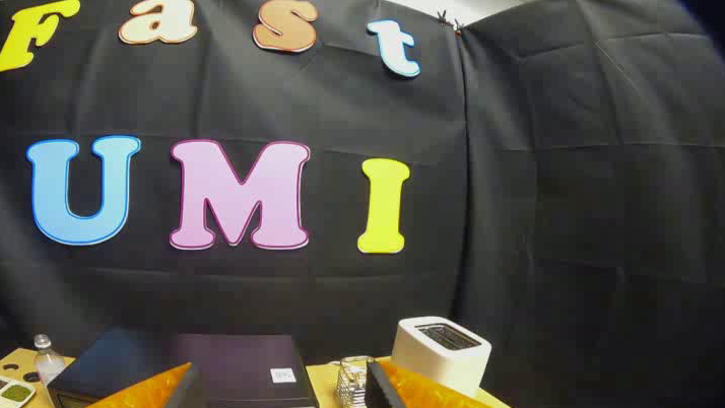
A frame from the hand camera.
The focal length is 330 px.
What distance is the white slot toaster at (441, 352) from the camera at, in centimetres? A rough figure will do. 50
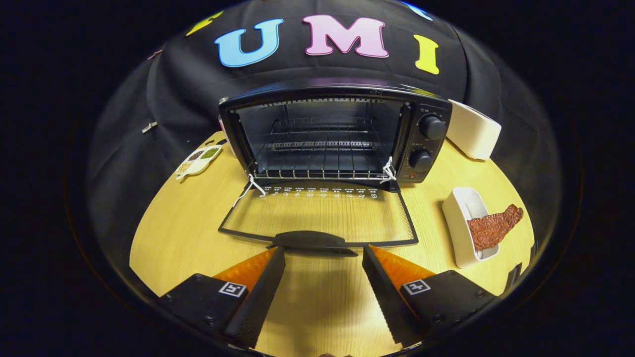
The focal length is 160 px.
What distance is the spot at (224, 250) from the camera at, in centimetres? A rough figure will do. 21
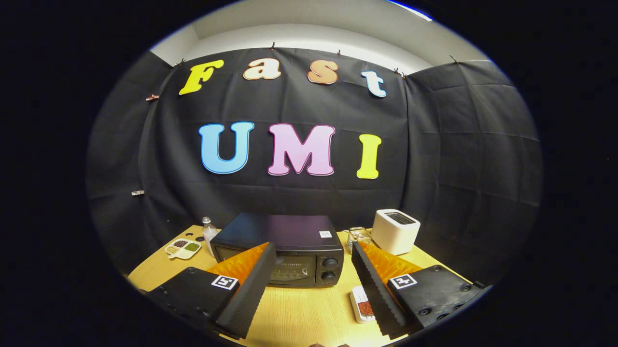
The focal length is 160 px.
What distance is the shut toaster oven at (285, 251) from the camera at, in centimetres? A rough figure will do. 31
